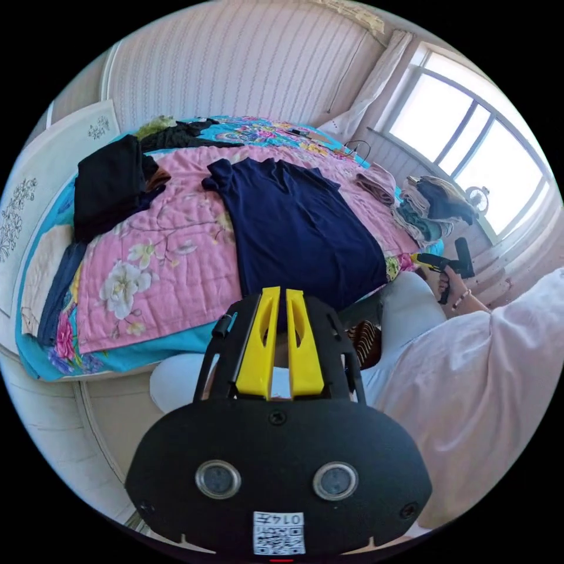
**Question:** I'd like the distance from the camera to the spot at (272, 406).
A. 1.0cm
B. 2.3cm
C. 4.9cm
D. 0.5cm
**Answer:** C

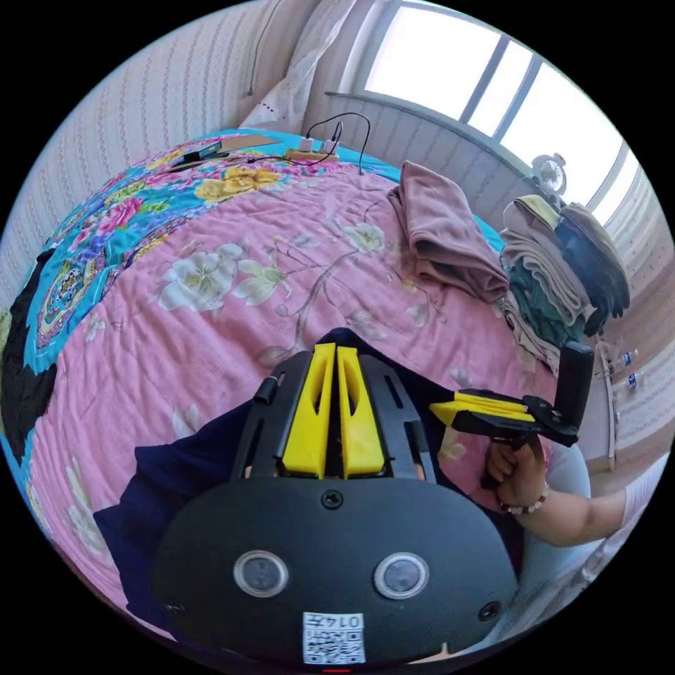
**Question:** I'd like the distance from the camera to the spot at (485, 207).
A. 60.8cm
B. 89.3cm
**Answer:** B

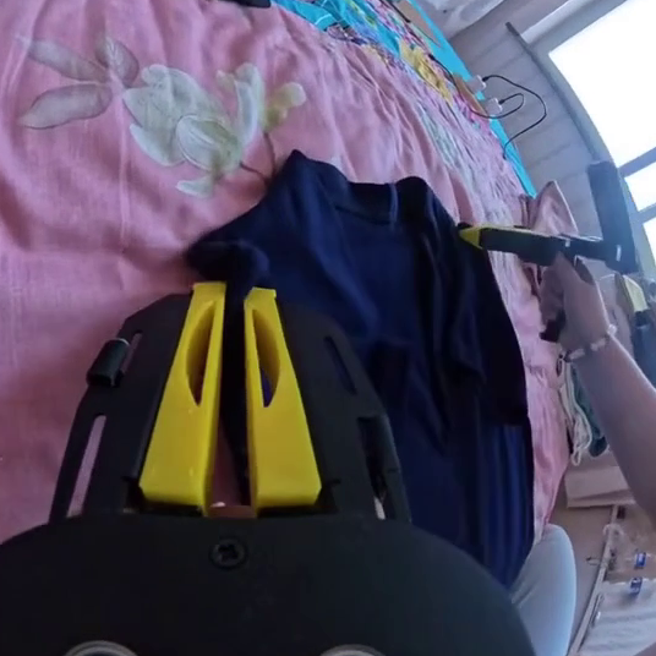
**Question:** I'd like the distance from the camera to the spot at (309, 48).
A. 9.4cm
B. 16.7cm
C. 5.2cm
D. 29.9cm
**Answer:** D

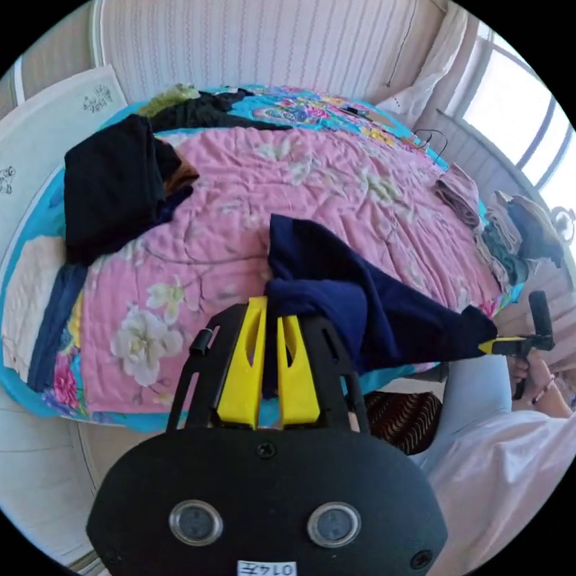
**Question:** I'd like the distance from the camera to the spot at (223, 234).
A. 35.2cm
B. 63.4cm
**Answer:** A

